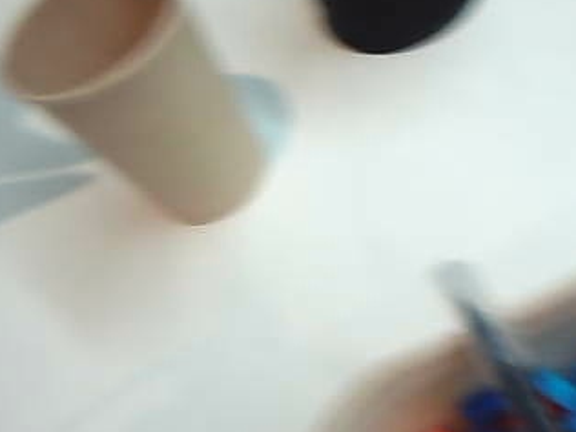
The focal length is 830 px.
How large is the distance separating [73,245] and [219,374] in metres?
0.11

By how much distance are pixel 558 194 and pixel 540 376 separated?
0.292ft

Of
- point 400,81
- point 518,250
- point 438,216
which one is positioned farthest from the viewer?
point 400,81

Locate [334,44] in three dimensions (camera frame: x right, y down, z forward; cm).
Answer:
(2.2, -8.2, 39.6)

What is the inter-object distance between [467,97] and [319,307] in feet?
0.36

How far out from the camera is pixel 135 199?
386 millimetres

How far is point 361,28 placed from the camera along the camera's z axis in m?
0.37

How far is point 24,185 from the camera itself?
16.64 inches

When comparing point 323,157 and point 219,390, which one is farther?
point 323,157

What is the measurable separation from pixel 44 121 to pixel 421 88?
20.3 centimetres

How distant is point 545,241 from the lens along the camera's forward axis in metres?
0.29

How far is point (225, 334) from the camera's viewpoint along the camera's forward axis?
0.32m

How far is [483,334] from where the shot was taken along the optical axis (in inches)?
8.47

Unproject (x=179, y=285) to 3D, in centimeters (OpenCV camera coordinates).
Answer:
(-4.3, 2.8, 34.8)

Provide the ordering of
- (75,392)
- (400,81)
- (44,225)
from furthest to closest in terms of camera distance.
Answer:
(44,225), (400,81), (75,392)

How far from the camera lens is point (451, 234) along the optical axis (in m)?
0.31

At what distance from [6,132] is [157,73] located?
0.625ft

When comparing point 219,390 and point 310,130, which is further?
point 310,130

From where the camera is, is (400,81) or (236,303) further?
(400,81)

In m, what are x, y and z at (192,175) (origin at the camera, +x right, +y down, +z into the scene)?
(-0.037, -0.016, 0.333)

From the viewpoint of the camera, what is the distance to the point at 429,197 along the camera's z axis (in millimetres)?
321

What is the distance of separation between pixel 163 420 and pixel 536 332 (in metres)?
0.15

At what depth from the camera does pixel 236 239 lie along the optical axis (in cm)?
34.9
